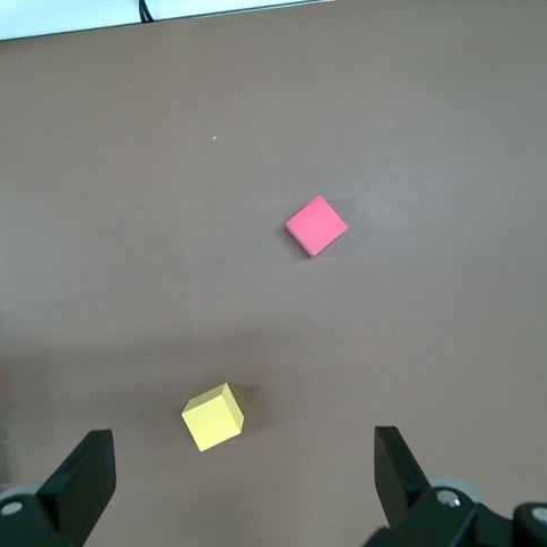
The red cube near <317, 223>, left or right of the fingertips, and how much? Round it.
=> Right: 0.07 m.
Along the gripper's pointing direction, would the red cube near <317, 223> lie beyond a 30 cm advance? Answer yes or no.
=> Yes.
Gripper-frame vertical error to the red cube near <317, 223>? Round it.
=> Up: 0.08 m.
